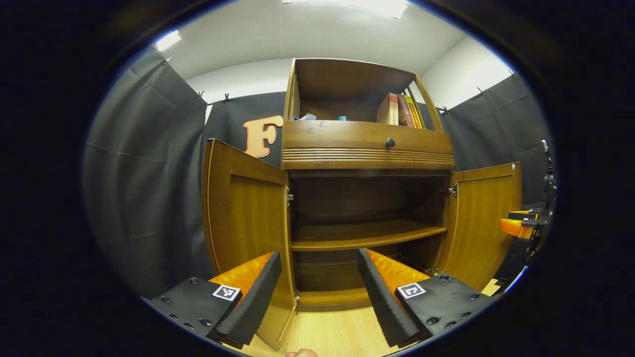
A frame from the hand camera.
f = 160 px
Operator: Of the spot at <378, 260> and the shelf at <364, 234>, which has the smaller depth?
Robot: the spot at <378, 260>
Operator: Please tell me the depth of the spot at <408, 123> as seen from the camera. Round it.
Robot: 0.56 m
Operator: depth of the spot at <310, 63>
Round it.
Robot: 0.55 m
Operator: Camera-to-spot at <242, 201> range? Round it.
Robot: 0.18 m
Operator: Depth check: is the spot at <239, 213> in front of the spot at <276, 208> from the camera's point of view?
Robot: yes
